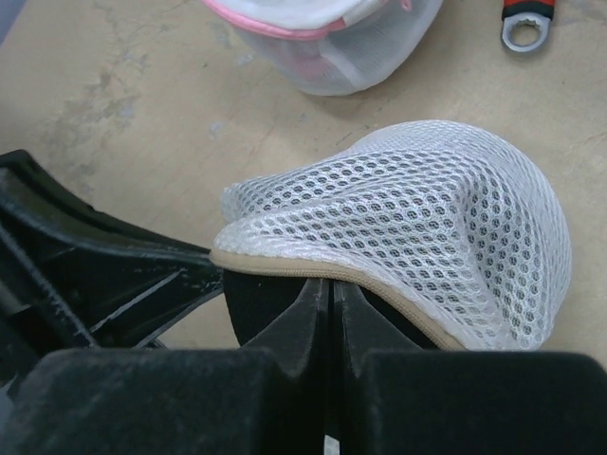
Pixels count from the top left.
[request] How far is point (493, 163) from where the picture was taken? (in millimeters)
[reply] 157 mm.
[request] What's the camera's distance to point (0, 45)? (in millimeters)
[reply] 553 mm.
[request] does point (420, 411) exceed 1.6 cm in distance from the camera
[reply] Yes.
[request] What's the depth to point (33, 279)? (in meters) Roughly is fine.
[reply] 0.18 m.
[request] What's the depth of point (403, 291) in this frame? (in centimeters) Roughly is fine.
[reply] 13 cm.
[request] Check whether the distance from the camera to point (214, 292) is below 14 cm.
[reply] No.
